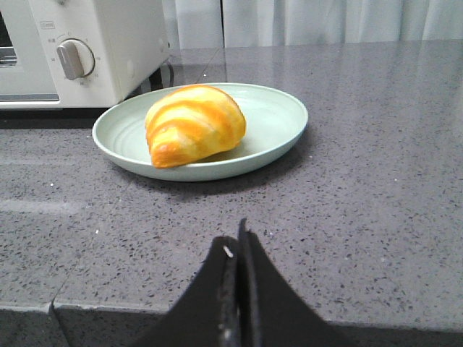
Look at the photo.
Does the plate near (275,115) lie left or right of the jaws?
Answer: right
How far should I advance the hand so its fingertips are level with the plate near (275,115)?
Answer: around 266 millimetres
